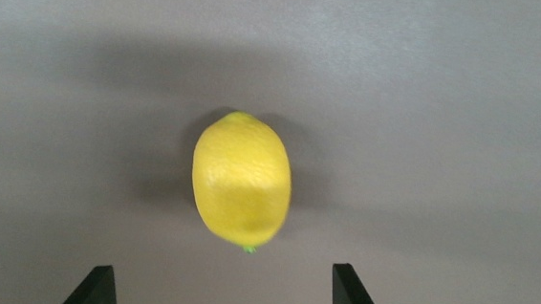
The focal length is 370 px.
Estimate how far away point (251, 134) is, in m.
0.226
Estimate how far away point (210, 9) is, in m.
0.242
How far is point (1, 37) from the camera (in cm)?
25.3
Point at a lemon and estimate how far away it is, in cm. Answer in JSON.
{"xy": [241, 175], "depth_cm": 21.4}
